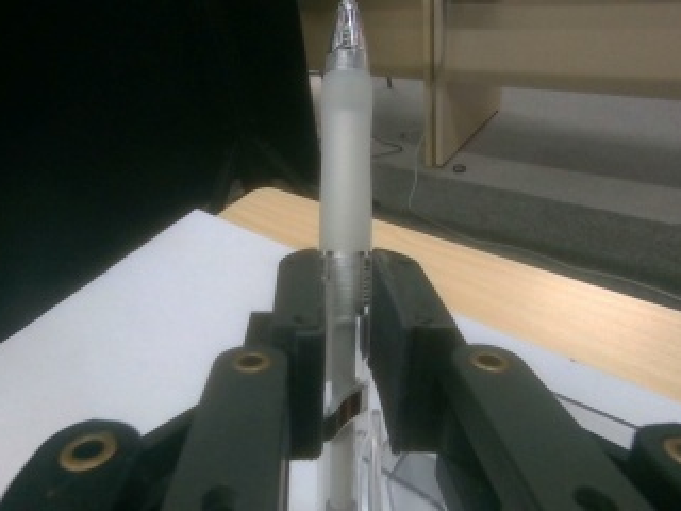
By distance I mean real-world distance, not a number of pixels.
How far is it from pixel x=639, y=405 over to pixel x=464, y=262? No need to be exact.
18 cm.
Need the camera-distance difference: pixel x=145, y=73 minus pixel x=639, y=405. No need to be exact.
69 cm.
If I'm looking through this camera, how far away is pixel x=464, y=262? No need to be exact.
43 cm.
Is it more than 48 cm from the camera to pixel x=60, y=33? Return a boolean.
True
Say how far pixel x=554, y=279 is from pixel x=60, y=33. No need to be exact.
86 cm.
